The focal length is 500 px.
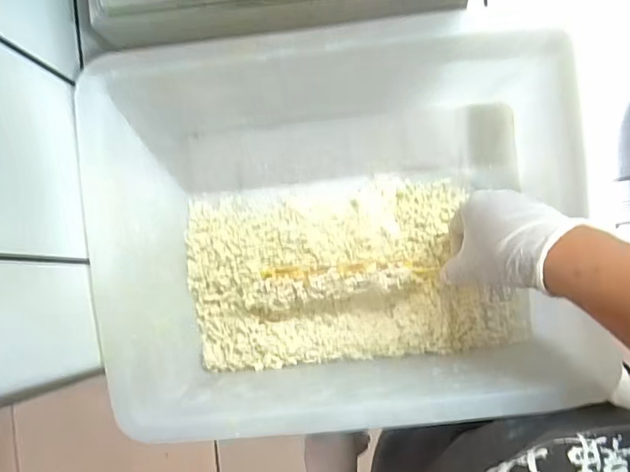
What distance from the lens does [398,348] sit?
51.7cm

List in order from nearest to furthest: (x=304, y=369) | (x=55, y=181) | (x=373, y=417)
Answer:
(x=373, y=417)
(x=55, y=181)
(x=304, y=369)

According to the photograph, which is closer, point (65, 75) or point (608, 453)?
point (608, 453)

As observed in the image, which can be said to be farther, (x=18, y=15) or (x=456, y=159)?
(x=456, y=159)

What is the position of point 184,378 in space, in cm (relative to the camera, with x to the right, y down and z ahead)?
(-13.0, 14.6, 51.4)

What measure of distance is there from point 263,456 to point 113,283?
1464 millimetres

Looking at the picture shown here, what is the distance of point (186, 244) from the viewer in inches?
21.87

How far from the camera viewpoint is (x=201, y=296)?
1.814 ft

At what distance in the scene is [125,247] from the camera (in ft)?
1.546

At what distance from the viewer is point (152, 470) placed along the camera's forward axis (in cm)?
172.5

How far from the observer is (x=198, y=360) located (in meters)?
0.540

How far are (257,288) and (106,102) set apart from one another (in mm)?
213

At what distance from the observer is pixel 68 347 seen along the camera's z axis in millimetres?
414

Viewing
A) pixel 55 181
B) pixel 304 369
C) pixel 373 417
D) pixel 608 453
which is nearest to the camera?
pixel 608 453

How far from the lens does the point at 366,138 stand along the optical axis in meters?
0.546

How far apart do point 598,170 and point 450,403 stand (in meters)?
0.453

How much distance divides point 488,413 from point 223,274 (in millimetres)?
304

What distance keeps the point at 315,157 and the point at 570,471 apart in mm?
394

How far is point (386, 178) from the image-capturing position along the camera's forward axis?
0.540m

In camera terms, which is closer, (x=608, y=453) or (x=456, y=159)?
(x=608, y=453)

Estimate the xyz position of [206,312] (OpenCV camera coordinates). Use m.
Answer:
(-0.114, 0.085, 0.552)

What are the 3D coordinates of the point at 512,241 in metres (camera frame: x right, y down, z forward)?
(0.151, 0.005, 0.370)

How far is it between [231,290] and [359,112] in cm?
23.2
